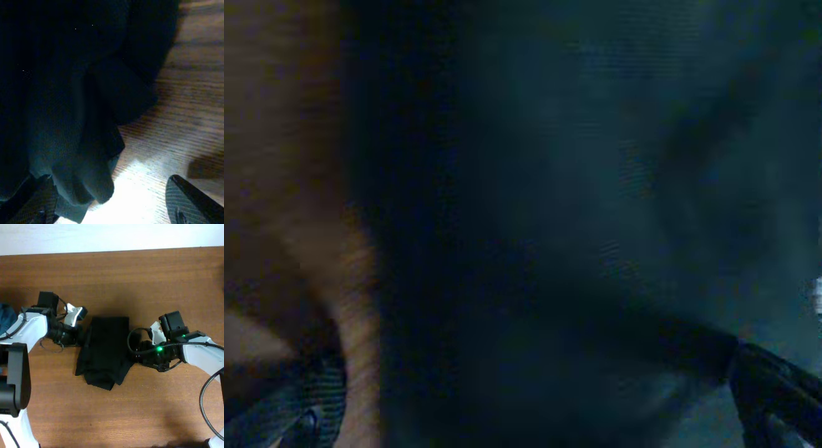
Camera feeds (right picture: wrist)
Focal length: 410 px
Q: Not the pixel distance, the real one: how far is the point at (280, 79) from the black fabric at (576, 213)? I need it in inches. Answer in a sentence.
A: As the crow flies, the point at (280, 79) to the black fabric at (576, 213) is 3.1 inches.
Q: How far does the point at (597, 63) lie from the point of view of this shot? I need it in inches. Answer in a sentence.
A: Measured from the camera, the point at (597, 63) is 4.9 inches away.
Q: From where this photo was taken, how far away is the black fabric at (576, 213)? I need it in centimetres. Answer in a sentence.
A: The camera sees the black fabric at (576, 213) at a depth of 12.1 centimetres.
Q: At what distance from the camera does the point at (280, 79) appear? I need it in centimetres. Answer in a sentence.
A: The point at (280, 79) lies at roughly 8.5 centimetres from the camera.
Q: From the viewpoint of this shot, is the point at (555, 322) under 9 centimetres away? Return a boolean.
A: False
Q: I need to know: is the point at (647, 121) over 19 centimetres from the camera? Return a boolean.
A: False
